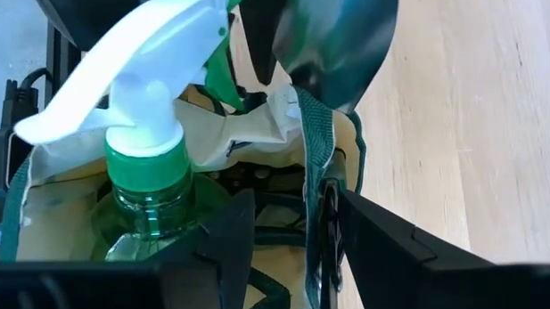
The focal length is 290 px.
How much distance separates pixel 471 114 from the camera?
25.3 centimetres

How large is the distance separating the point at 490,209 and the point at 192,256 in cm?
27.2

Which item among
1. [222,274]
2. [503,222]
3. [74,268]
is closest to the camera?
[74,268]

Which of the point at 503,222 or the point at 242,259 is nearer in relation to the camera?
the point at 242,259

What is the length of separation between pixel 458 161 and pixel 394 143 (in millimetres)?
57

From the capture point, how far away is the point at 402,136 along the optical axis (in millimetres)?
250

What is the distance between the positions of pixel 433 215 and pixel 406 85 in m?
0.114

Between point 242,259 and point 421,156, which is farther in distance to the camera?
point 421,156

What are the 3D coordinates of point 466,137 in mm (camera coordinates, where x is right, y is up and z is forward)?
(166, 15, 250)

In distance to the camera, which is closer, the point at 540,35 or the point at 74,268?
the point at 74,268

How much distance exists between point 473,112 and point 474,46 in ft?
0.201

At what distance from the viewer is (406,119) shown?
25.2 centimetres

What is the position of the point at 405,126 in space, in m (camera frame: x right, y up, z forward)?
(0.113, 0.024, 0.251)

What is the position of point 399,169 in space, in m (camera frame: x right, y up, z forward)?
(0.106, -0.013, 0.247)

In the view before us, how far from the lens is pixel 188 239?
6.7 cm

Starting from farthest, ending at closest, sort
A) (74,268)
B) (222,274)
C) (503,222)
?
(503,222), (222,274), (74,268)

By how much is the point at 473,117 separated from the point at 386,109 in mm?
77

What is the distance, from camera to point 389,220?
0.079 meters

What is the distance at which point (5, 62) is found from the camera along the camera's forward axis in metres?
0.258

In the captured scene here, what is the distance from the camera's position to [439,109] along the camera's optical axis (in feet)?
0.830

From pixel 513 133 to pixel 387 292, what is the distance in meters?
0.259

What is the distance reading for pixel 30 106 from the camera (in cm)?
22.2

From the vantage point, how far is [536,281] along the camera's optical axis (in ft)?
0.118
